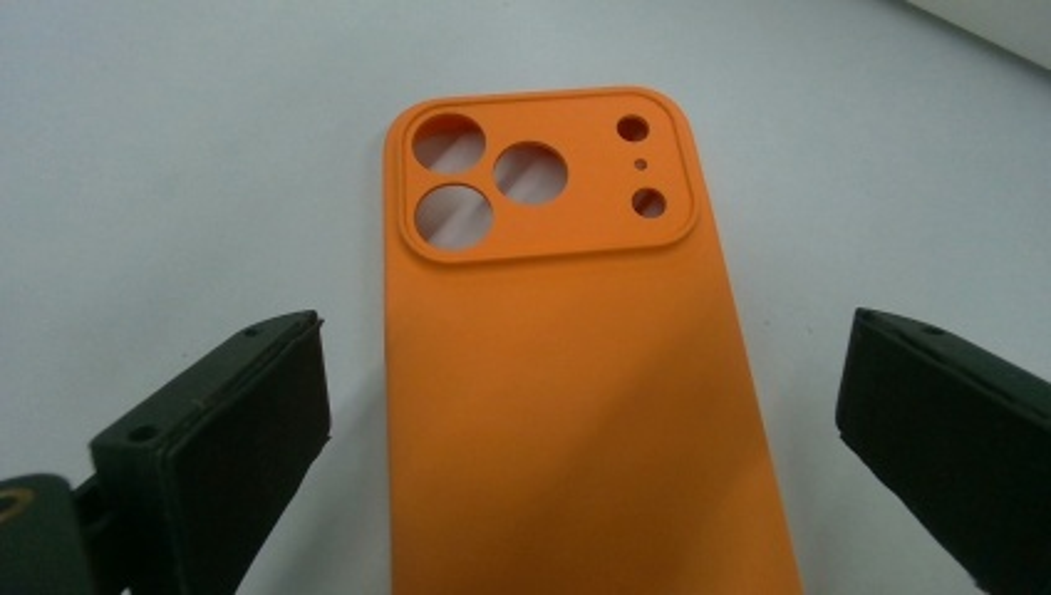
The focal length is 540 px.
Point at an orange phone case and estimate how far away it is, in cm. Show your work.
Pixel: (586, 484)
Edge pixels: (386, 349), (741, 339)
Size in pixels = sqrt((741 - 386)**2 + (349 - 339)**2) = 355 px
Physical size ~ 7.4 cm
Distance = focal length * physical size / size in pixels = 540 * 7.4 / 355 = 11.3 cm
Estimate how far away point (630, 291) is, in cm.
11.5
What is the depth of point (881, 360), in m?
0.08
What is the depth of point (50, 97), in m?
0.14
